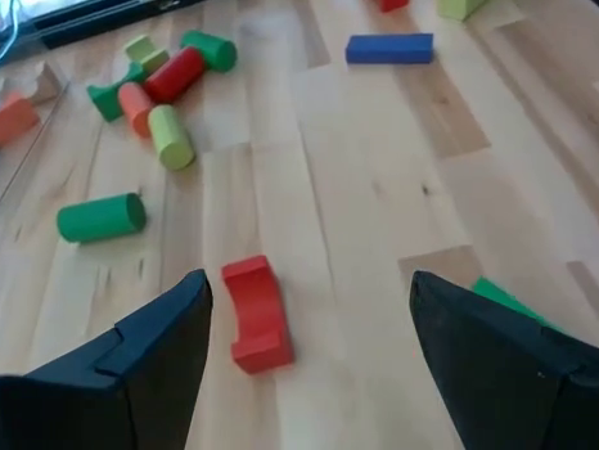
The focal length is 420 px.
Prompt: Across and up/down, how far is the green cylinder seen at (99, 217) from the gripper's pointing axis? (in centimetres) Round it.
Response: Left: 14 cm and down: 5 cm.

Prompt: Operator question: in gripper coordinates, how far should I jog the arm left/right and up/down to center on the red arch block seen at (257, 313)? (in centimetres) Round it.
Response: Left: 2 cm and down: 8 cm.

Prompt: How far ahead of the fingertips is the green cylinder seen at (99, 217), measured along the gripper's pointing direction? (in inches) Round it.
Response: 8 in.

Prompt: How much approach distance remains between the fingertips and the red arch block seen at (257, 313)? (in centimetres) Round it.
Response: 12 cm.

